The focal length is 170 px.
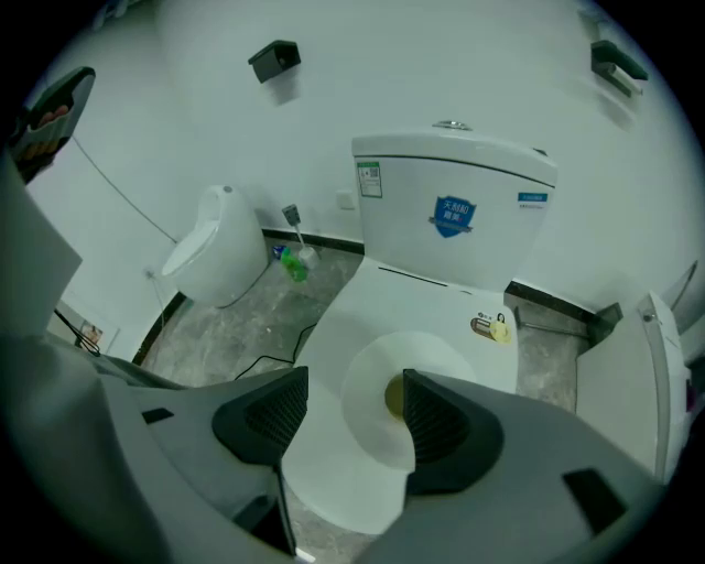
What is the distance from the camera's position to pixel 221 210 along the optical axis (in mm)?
658

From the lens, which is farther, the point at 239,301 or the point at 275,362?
the point at 239,301

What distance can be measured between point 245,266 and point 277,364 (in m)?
0.59

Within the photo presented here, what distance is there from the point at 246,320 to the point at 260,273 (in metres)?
0.33

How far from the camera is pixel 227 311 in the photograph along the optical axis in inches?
35.22

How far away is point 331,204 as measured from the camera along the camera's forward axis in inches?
32.06

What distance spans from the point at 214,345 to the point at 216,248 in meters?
0.55

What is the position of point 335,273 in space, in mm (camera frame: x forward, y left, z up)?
(940, 106, 46)

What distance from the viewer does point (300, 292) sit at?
89.9 cm

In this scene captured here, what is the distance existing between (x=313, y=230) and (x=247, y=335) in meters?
0.73

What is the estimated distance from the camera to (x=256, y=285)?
98.2 cm

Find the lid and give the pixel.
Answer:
[454,150]

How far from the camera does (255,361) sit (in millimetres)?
690

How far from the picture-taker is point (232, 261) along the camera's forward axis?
0.80 metres

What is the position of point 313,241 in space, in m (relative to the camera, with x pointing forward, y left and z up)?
(1.092, 0.275, 0.271)

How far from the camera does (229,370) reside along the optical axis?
67.4cm
